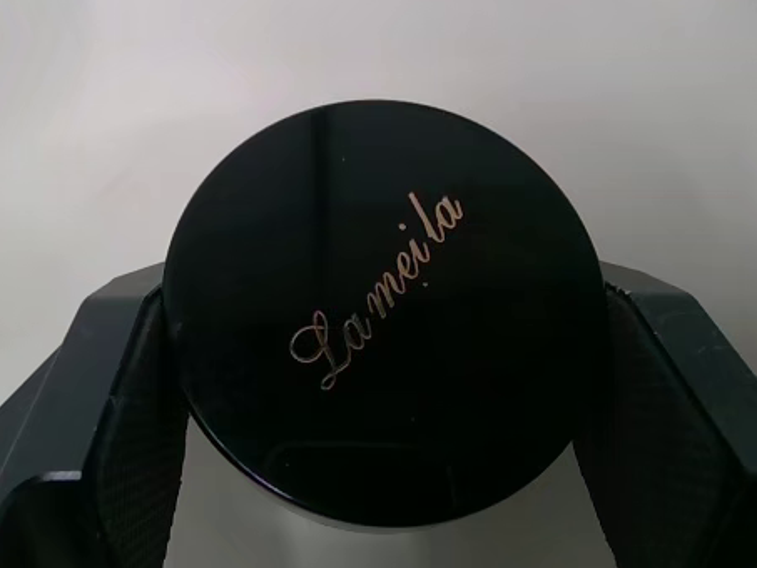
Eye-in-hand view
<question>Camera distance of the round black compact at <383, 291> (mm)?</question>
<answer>75 mm.</answer>
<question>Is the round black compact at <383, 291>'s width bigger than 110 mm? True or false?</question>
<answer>False.</answer>
